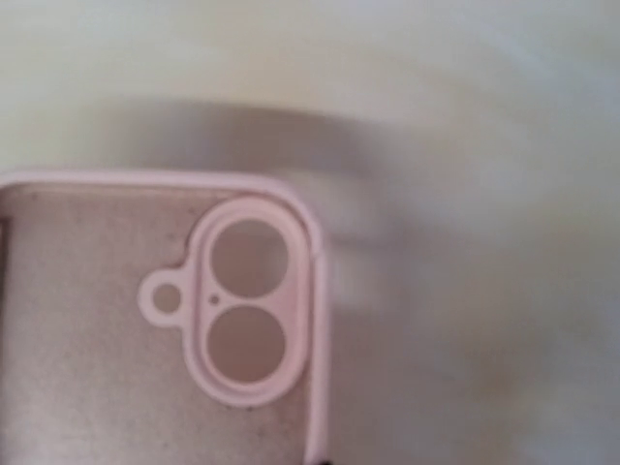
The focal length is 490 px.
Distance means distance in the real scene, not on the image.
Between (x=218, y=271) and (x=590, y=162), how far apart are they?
3.86 inches

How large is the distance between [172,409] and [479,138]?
9.7cm

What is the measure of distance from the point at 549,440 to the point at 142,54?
15.4 cm

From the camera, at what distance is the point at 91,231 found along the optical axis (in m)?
0.10

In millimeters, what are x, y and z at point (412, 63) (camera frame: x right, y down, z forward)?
(28, -45, 126)

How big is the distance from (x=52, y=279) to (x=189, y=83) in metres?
0.07

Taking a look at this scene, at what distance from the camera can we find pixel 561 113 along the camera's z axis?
0.394 ft

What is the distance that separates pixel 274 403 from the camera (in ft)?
0.31

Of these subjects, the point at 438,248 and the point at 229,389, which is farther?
the point at 438,248

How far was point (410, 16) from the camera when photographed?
0.13 meters

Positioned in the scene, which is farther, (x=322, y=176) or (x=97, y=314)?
(x=322, y=176)

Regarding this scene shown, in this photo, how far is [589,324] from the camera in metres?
0.12

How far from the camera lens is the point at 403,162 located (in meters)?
0.12

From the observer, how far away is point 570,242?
11.7cm

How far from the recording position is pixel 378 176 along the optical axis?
0.409ft

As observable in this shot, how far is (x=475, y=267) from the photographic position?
0.394ft

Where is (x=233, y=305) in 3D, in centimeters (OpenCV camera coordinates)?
(-1.4, 1.5, 9.8)

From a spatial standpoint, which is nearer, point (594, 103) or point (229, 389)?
point (229, 389)

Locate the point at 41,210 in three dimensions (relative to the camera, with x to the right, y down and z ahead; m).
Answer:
(-0.055, -0.005, 0.095)

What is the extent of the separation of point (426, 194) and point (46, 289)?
0.299 feet

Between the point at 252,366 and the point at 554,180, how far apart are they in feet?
0.29
